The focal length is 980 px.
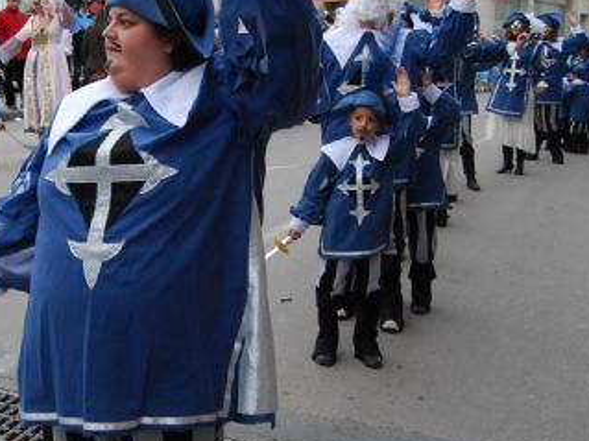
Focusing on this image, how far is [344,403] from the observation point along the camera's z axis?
16.2 feet

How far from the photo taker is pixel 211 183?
235 cm

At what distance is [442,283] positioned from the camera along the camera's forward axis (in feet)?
24.8

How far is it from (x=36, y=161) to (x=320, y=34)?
845 millimetres

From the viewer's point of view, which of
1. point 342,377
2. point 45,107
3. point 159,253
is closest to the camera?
point 159,253

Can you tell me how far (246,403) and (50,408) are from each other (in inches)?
19.0

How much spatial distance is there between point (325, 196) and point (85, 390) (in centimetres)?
329

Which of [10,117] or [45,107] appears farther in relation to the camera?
[10,117]

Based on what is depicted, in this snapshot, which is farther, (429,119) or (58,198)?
(429,119)

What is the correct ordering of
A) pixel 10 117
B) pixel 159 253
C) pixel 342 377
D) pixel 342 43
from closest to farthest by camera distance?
pixel 159 253 < pixel 342 377 < pixel 342 43 < pixel 10 117

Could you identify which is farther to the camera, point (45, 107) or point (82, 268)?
point (45, 107)

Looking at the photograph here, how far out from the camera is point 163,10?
7.54 ft

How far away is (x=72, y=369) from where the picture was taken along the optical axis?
232 centimetres

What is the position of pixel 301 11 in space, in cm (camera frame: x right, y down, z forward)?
(2, -48, 227)

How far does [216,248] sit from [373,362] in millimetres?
3255

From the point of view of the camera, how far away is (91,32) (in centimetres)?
1347

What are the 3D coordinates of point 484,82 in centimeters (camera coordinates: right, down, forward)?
(600, -442, 3211)

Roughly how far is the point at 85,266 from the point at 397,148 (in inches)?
140

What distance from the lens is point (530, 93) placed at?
13.9 meters

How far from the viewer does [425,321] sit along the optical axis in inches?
256

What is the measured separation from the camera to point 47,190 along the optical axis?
2.43 meters

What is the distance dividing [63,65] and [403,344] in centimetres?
831

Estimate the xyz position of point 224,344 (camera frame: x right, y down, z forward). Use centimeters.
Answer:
(-17, 30, 242)
